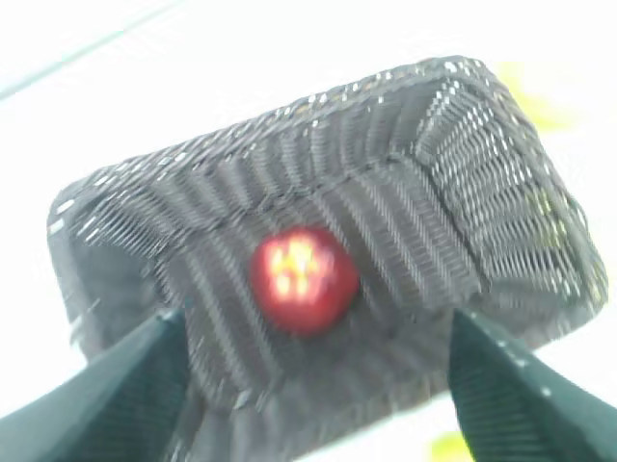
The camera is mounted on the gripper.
Operator: The black basket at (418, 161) is to the right of the end effector, true? Reply YES or NO.
Robot: YES.
Operator: What's the approach-axis offset to the black basket from the fingertips, in inches?
Robot: 9.2 in.
